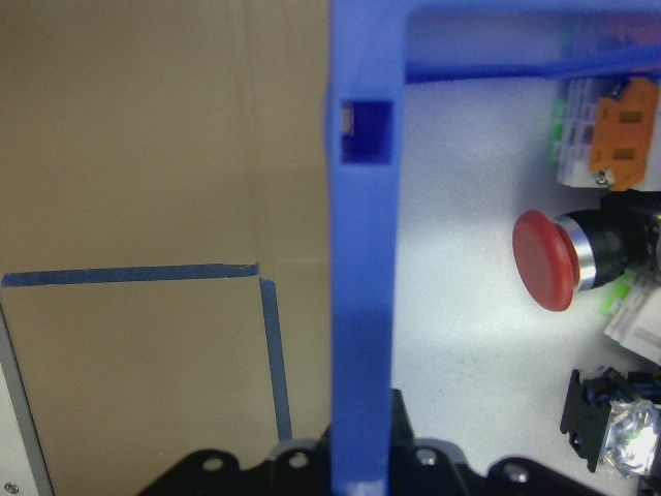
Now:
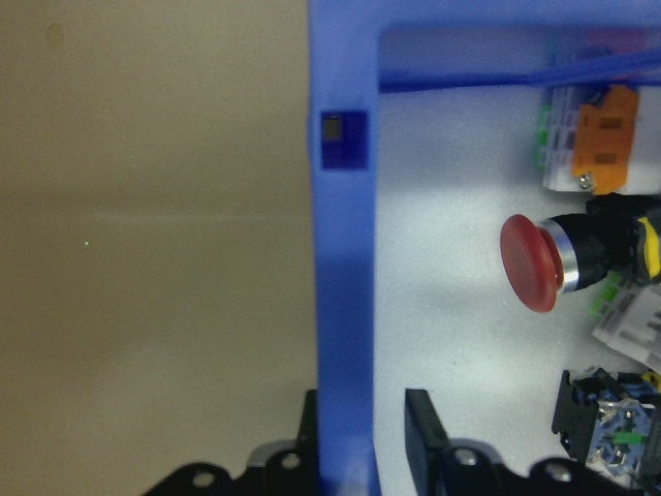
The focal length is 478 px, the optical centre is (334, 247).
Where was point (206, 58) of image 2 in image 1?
out of view
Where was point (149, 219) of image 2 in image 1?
out of view
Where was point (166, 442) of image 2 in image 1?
[59, 106]
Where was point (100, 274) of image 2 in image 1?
out of view
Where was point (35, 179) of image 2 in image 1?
out of view
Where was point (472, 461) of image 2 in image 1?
on the gripper
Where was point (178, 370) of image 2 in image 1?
[60, 27]
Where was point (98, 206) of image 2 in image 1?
out of view
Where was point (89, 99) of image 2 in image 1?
out of view
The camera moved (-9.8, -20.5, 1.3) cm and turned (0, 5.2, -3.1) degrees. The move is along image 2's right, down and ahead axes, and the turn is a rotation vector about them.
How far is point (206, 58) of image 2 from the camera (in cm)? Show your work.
Match in image 1: out of view, so can't triangulate
Depth by eye ~ 21.4 cm
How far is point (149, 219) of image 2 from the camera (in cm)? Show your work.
Match in image 1: out of view, so can't triangulate
Depth by eye ~ 23.2 cm
